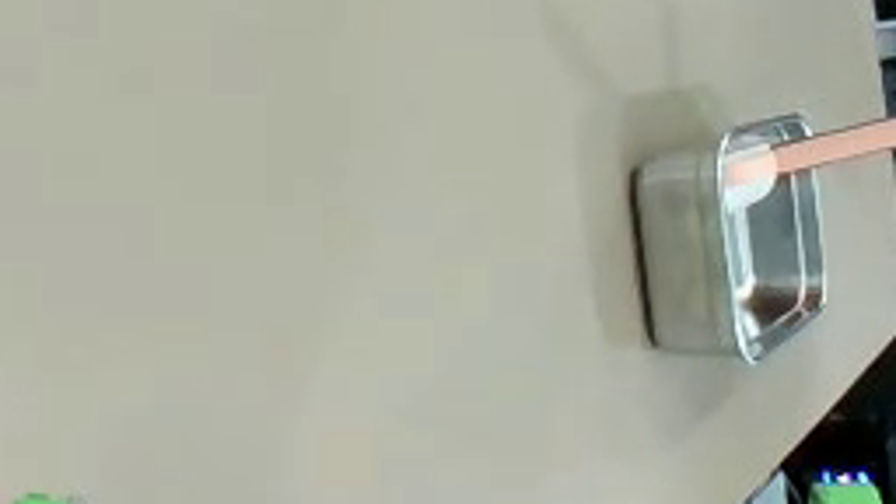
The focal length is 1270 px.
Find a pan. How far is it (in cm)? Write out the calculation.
Location: (733, 246)
Opposite edges: (719, 141), (743, 363)
Size in the image = √((743 − 719)² + (363 − 141)²) = 223 px
Physical size ≈ 11.7 cm
Distance from the camera = focal length × physical size / size in the image = 1270 × 11.7 / 223 = 66.6 cm
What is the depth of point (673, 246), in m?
0.66
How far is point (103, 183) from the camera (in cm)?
36.5
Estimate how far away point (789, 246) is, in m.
0.80
